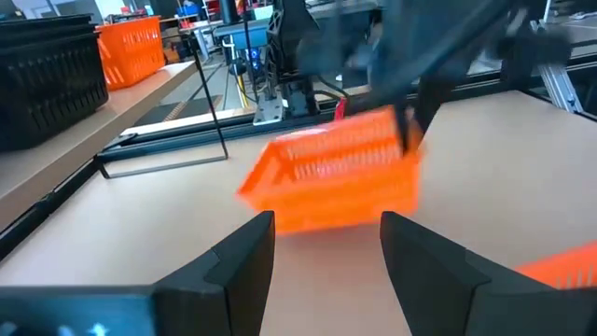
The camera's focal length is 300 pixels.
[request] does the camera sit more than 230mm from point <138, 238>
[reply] Yes
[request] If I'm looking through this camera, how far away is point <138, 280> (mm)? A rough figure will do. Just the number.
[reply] 278
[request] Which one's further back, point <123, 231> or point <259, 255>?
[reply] point <123, 231>
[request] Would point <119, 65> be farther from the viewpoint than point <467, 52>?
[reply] Yes
